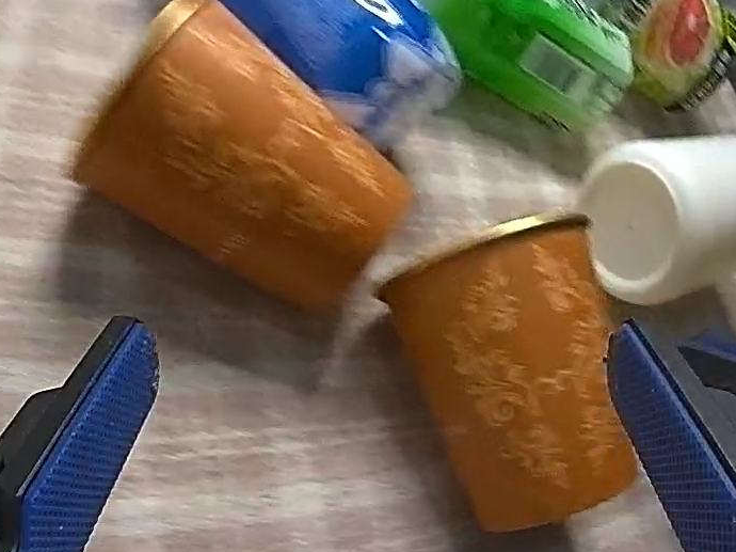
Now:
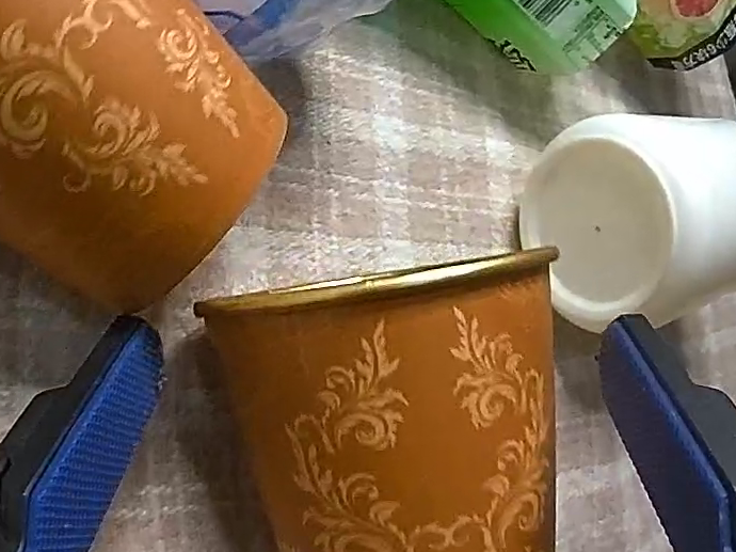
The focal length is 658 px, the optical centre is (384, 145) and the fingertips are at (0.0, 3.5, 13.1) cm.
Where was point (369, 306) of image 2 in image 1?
[484, 249]
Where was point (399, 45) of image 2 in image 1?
[467, 127]
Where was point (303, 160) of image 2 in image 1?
[415, 211]
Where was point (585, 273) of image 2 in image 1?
[621, 260]
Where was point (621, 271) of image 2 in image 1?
[649, 255]
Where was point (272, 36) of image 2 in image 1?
[380, 134]
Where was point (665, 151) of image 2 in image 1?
[667, 159]
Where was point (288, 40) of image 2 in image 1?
[391, 135]
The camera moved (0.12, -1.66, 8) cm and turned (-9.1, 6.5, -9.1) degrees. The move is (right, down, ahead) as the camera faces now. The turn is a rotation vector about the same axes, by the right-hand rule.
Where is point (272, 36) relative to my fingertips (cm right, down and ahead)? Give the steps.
In image 1: (380, 134)
Lens distortion: small
Without the rotation = (380, 134) rotated by (9.1, -6.5, 9.1) degrees = (315, 22)
Disparity in x = 315 − 272 = 43 px
Pixels from centre = 315 − 384 = -69 px
Depth = (focal length × move right − pixels from centre × move ahead) / disparity = (658 × 0.12 − (-69) × 8) / 43 = (78.96 − (-552)) / 43 = 630.96 / 43 = 14.7 cm
Right of the camera = (x − centre x) × depth / focal length = (272 − 384) × 14.7 / 658 = -2.5 cm
Down from the camera = (y − centre y) × depth / focal length = (36 − 145) × 14.7 / 658 = -2.4 cm
Offset = (right, down, depth) − fingertips = (-2.5, -2.4, 14.7) − (0.0, 3.5, 13.1) = (-2.5, -5.9, 1.6) cm
Between the fingers? no
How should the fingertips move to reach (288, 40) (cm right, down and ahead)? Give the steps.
In image 1: (391, 135)
Lens distortion: small
Without the rotation = (391, 135) rotated by (9.1, -6.5, 9.1) degrees = (326, 25)
Disparity in x = 326 − 288 = 38 px
Pixels from centre = 326 − 384 = -58 px
Depth = (focal length × move right − pixels from centre × move ahead) / disparity = (658 × 0.12 − (-58) × 8) / 38 = (78.96 − (-464)) / 38 = 542.96 / 38 = 14.3 cm
Right of the camera = (x − centre x) × depth / focal length = (288 − 384) × 14.3 / 658 = -2.1 cm
Down from the camera = (y − centre y) × depth / focal length = (40 − 145) × 14.3 / 658 = -2.3 cm
Offset = (right, down, depth) − fingertips = (-2.1, -2.3, 14.3) − (0.0, 3.5, 13.1) = (-2.1, -5.8, 1.2) cm
Between the fingers? no
